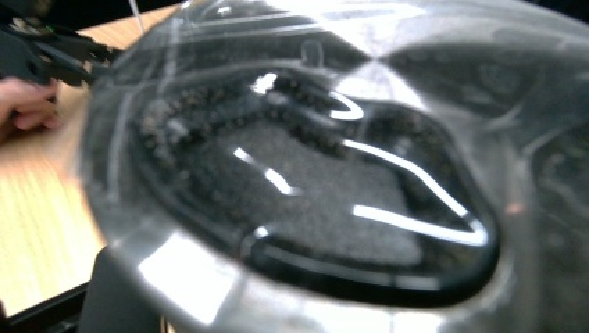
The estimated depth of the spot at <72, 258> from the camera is 10 in.
